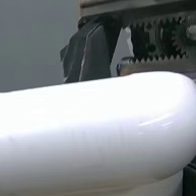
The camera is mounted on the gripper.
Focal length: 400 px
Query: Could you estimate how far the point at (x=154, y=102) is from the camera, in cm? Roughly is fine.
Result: Approximately 8 cm.
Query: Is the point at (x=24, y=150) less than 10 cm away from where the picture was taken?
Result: Yes.
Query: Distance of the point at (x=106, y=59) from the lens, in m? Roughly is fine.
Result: Approximately 0.16 m.
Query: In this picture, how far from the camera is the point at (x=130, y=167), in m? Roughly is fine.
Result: Approximately 0.07 m.
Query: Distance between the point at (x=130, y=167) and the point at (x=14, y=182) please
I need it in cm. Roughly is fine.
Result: Approximately 2 cm.
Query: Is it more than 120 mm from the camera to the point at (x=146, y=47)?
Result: Yes.
